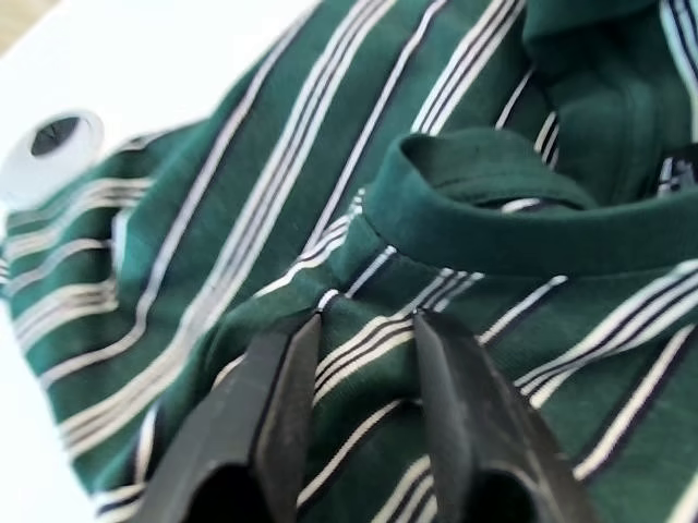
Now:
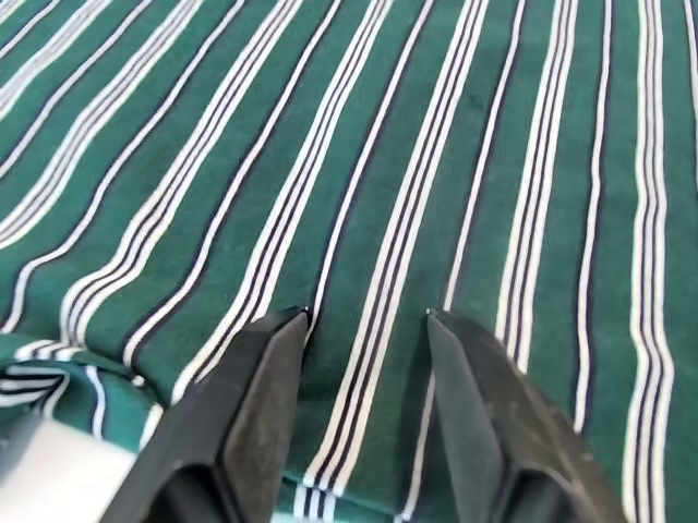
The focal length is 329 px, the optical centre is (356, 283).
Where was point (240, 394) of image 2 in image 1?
on the gripper
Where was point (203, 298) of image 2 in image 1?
moved
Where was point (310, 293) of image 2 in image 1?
moved
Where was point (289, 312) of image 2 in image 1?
on the gripper
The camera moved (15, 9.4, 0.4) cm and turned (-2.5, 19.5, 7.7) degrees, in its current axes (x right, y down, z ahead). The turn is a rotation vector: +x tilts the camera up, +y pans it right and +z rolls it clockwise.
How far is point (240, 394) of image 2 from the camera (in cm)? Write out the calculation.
Same point in image 1: it moves with the camera, so can't triangulate
Depth ~ 6.1 cm
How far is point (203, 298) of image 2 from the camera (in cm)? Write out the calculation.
Same point in image 1: it moved, so can't triangulate
Depth ~ 10.8 cm
